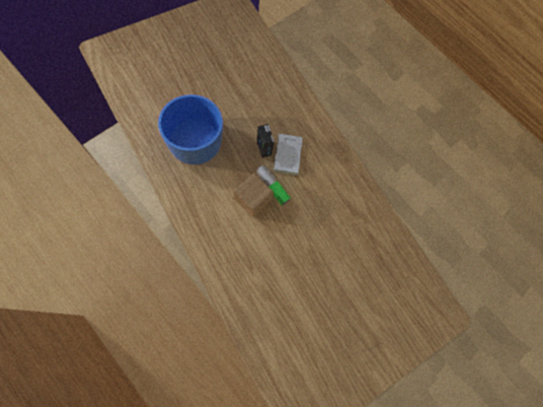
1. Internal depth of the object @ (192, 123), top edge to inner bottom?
about 5.8 cm
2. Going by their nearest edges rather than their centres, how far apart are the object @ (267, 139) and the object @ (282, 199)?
about 1.7 cm
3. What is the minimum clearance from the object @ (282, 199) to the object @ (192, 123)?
about 6.6 cm
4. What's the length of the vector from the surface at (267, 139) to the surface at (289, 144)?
about 6.0 cm
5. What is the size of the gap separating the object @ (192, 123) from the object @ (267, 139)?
about 5.1 cm
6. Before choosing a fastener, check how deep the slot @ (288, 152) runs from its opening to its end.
about 0.4 cm
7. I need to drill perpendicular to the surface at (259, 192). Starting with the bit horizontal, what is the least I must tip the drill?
about 90°
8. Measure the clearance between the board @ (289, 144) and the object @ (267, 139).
about 0.6 cm
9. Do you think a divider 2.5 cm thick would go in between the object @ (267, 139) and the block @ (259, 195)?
yes
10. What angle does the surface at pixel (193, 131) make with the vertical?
about 90°
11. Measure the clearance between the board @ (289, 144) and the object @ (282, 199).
about 0.7 cm
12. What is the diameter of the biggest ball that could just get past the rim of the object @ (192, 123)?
about 8.1 cm
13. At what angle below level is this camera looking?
about 73°
